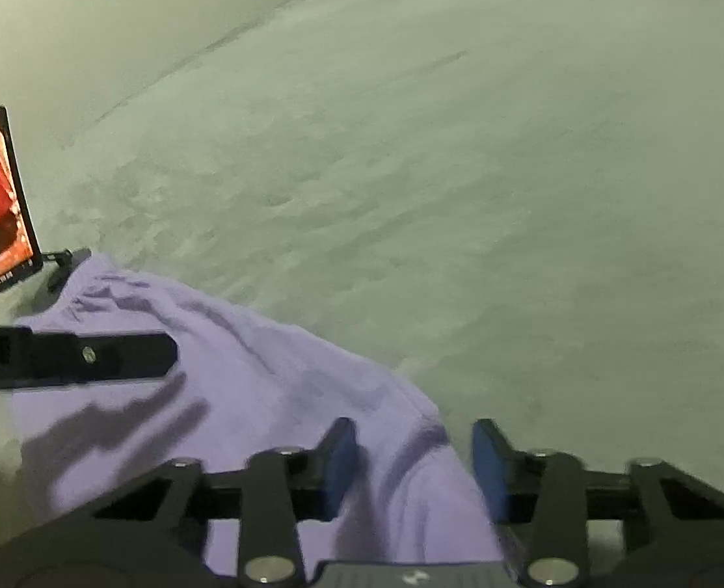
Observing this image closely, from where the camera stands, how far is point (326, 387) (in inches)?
6.86

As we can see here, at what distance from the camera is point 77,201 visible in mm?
584

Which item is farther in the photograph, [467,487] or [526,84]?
[526,84]

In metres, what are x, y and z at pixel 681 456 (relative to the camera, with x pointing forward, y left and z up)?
(0.124, -0.100, -0.052)

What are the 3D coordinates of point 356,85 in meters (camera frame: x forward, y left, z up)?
(0.475, 0.010, 0.216)

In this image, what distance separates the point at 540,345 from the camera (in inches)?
6.95

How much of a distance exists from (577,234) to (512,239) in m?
0.03

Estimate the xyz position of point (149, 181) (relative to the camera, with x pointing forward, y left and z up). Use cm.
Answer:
(49.8, 23.8, 12.5)

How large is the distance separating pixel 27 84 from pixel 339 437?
1.66 metres

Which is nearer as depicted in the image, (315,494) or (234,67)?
(315,494)

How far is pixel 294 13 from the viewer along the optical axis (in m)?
1.13

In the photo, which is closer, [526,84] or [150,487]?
[150,487]

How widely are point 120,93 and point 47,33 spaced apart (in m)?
0.37

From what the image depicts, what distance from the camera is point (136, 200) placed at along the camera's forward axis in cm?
47.1

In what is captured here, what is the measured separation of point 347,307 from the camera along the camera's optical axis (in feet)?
0.76

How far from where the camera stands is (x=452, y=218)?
0.827ft

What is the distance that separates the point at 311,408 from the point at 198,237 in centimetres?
21.6

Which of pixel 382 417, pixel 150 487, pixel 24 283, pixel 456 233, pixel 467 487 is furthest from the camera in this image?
pixel 24 283

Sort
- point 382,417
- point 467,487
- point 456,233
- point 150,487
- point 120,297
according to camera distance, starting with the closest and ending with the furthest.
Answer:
point 150,487
point 467,487
point 382,417
point 456,233
point 120,297

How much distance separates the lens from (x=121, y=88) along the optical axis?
143.1 cm

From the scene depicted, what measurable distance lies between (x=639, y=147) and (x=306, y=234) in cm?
20.7

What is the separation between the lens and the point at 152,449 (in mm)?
183

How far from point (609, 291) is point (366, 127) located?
0.26 meters
